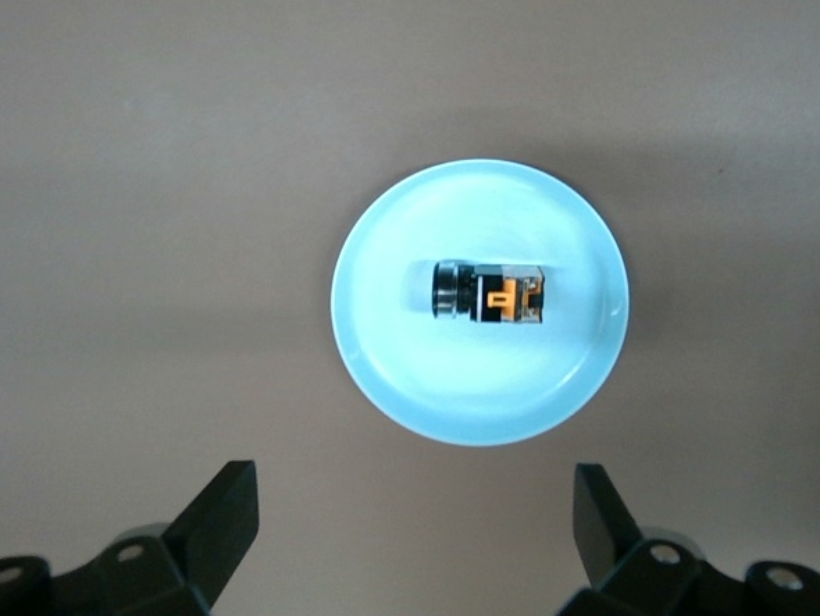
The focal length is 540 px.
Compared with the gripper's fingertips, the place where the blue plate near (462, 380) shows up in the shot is higher.
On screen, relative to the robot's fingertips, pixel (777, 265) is higher.
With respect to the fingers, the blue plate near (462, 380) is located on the right.
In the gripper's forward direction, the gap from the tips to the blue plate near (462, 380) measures 0.200 m.
